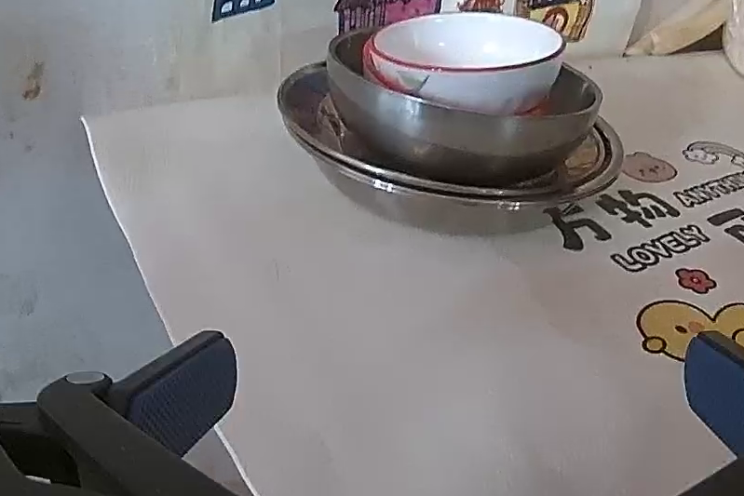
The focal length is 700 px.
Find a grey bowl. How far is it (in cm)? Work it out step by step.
Pixel: (434, 140)
Endpoints: (330, 93), (584, 137)
Apparent size = √((584 − 330)² + (137 − 93)²) = 258 px
Actual size ≈ 11.0 cm
Distance = focal length × actual size ÷ apparent size = 700 × 11.0 ÷ 258 = 29.8 cm
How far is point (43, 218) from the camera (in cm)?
33.7
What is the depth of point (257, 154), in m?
0.330
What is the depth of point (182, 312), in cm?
23.1
